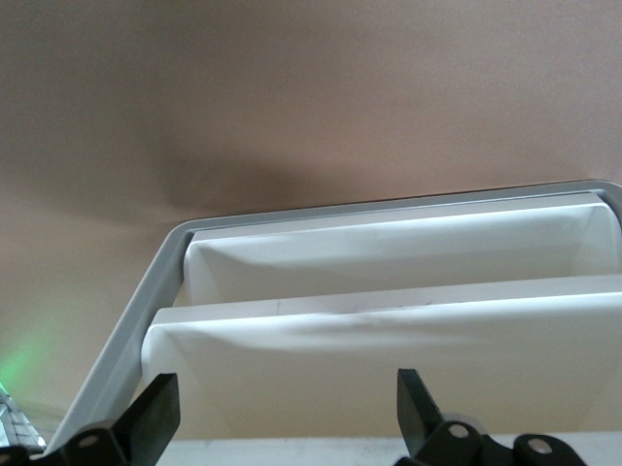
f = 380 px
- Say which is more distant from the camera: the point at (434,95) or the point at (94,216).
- The point at (94,216)
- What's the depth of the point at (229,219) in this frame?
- 25.6 centimetres
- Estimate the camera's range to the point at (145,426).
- 12.1 centimetres
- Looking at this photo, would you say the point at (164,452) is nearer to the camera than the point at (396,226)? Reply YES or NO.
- YES
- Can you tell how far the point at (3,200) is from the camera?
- 25.9 centimetres
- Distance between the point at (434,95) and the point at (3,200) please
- 29.0 centimetres
